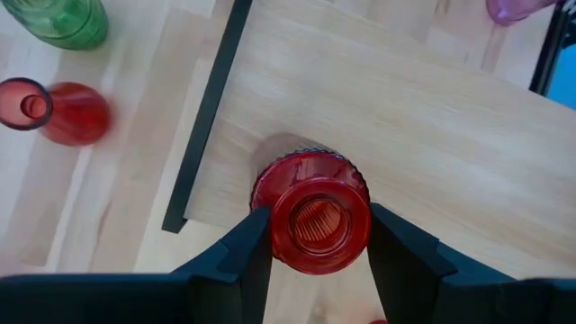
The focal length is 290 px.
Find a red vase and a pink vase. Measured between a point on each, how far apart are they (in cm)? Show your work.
Red vase: pixel (310, 184), depth ≈ 9.7 cm
Pink vase: pixel (507, 13), depth ≈ 41.5 cm
Offset in the image plane ≈ 37.9 cm
Depth offset = 41.5 - 9.7 = 31.8 cm
Distance = sqrt(offset in the image plane^2 + depth offset^2) = sqrt(37.9^2 + 31.8^2) = 49.5 cm
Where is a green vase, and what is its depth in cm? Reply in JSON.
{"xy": [67, 22], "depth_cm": 27.0}
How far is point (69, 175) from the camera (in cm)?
33.7
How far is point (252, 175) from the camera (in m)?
0.226
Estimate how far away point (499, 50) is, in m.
0.432
